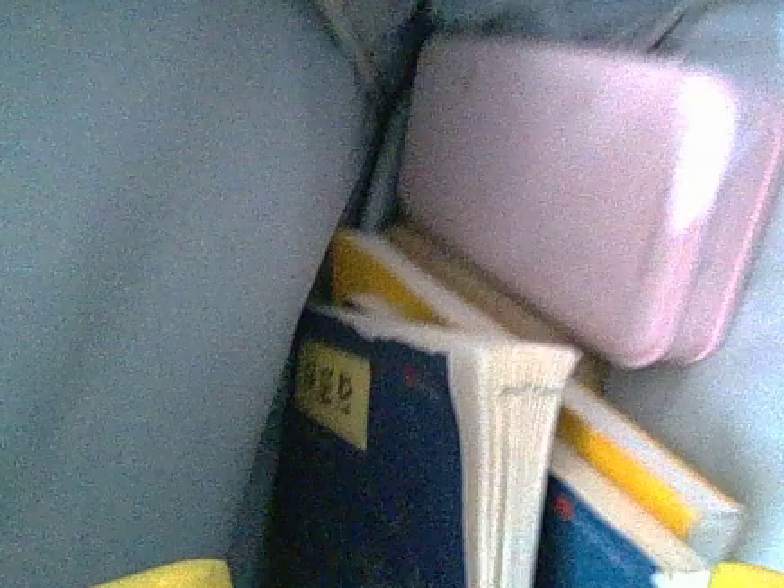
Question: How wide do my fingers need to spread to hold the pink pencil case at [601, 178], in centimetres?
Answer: Maybe 8.1 cm.

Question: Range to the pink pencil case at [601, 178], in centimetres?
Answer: Approximately 20.4 cm.

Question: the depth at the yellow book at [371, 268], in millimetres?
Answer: The yellow book at [371, 268] sits about 282 mm away.

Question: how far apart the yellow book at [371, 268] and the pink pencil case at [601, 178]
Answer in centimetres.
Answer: Estimated: 11.1 cm.

